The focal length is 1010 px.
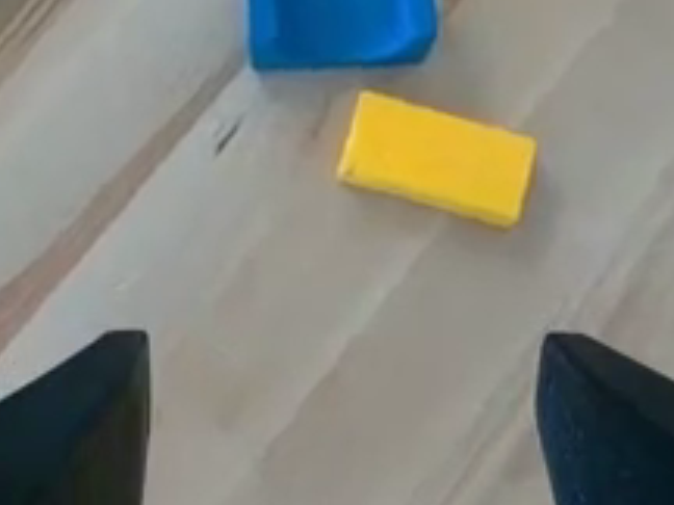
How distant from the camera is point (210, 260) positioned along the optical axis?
34.2cm

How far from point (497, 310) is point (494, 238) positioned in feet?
0.08

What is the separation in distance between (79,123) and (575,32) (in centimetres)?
17.8

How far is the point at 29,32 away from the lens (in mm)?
348

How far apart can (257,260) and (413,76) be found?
85mm

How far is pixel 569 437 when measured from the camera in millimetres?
101

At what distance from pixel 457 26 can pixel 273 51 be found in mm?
71

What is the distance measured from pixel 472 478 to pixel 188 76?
0.17 meters

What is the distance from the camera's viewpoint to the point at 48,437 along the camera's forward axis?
0.253 feet

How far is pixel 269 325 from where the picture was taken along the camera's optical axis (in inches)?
13.43

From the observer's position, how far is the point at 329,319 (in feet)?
1.12

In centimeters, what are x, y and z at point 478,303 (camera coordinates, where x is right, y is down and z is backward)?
(4.7, 1.7, -34.7)

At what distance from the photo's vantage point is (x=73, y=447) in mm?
76

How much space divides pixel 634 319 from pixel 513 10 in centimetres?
11.5

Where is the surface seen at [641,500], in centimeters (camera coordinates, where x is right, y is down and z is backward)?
(2.5, 2.1, -8.8)

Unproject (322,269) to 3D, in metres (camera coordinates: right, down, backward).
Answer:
(-0.006, 0.005, -0.345)

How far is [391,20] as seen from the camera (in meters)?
0.34

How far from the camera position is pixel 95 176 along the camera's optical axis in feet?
1.13
